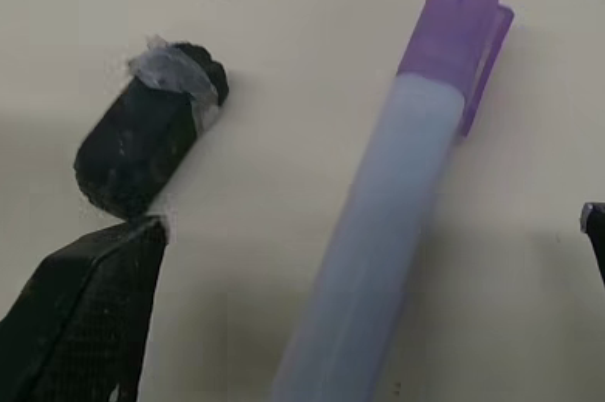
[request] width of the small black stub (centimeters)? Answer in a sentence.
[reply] The physical width of the small black stub comes out to 1.9 cm.
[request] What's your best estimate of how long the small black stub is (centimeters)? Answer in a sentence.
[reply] The longest visible dimension of the small black stub is 4.2 cm.
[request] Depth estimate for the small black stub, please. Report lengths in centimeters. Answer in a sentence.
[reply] The small black stub has a depth from the camera of 12.8 cm.
